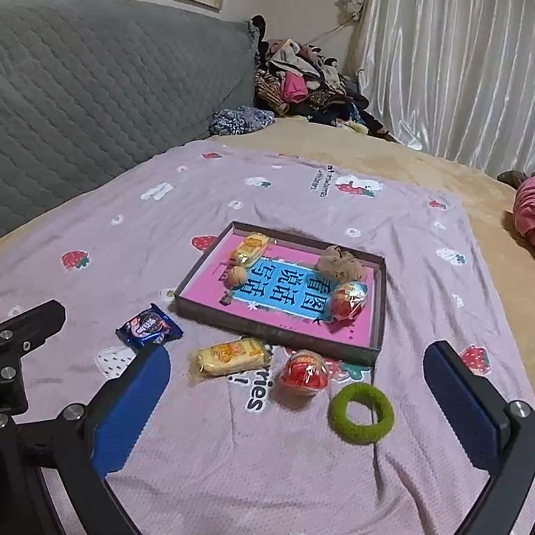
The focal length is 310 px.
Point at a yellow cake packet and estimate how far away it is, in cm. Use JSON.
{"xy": [233, 357], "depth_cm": 35.7}
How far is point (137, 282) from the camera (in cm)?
45.7
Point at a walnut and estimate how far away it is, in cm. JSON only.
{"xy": [235, 277], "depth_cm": 48.2}
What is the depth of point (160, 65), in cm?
88.1
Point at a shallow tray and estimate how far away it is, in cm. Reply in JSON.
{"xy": [272, 337], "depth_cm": 41.4}
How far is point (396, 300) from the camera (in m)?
0.514
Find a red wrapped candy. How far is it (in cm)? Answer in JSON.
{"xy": [305, 374], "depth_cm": 31.8}
